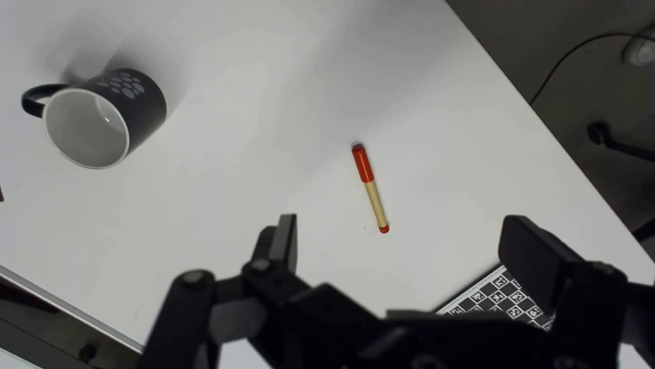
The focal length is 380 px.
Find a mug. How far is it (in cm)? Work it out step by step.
Position in the image: (146, 105)
Edges: (88, 80), (108, 168)
Apparent size = √((108 - 88)² + (168 - 80)²) = 90 px
Real size ≈ 8.6 cm
Distance = focal length × real size / apparent size = 380 × 8.6 / 90 = 36.3 cm
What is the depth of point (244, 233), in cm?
52.5
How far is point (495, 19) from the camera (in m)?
1.12
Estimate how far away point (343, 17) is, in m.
0.40
